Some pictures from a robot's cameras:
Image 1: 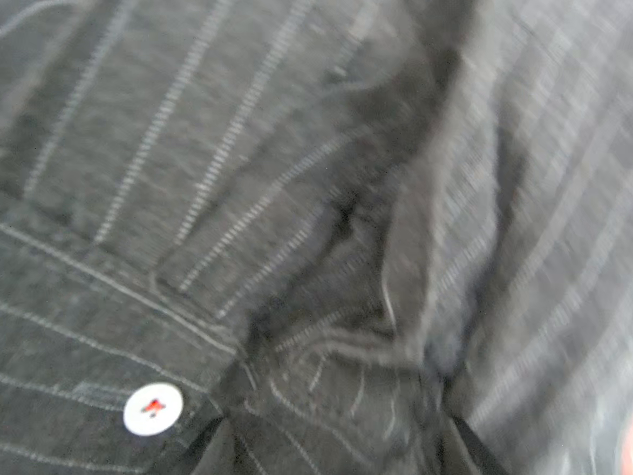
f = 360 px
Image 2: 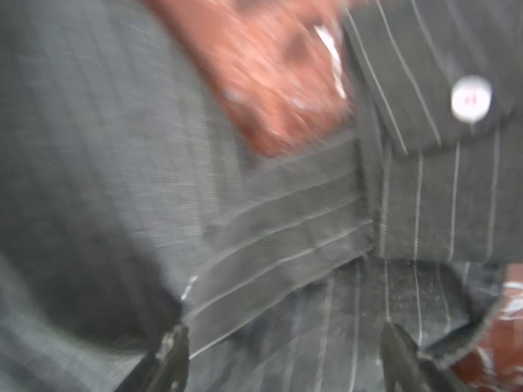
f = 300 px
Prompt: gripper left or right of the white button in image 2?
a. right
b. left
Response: b

